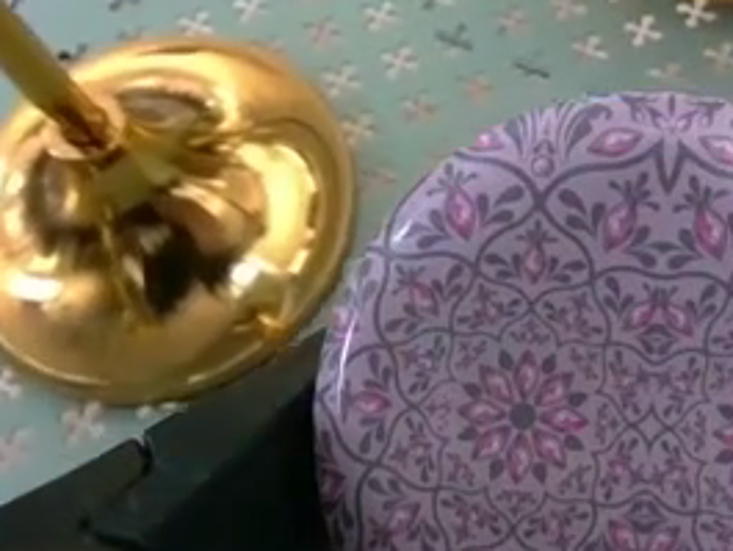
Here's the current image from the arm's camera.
<question>From the camera, how far is the purple holder at (656, 394)? Reply in plain English.</question>
<answer>That's 7.6 cm.</answer>
<question>Range to the spot at pixel (250, 233)? Reply in plain English.</question>
<answer>Its depth is about 14.4 cm.</answer>
<question>Is the camera more than 28 cm away from the spot at pixel (181, 159)? (yes/no)</question>
<answer>no</answer>
<question>I'd like the distance from the camera to the spot at pixel (230, 336). Reply in plain English.</question>
<answer>The spot at pixel (230, 336) sits about 14.4 cm away.</answer>
<question>Can you tell how far the spot at pixel (394, 48) is from the camera? Reply in plain English.</question>
<answer>It's roughly 16.5 cm from the lens.</answer>
<question>Along the viewing direction, how far away is the spot at pixel (147, 112)? Reply in plain English.</question>
<answer>Its depth is about 14.7 cm.</answer>
